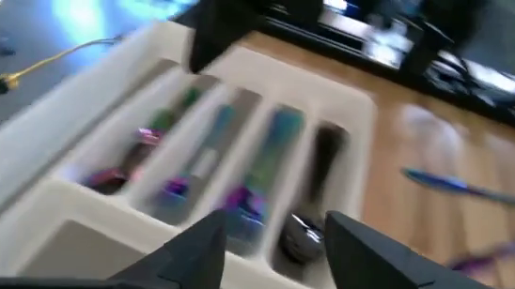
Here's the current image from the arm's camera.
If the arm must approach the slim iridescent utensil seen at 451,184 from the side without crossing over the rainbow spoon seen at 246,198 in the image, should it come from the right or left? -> right
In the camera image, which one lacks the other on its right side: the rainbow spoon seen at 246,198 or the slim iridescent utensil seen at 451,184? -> the slim iridescent utensil
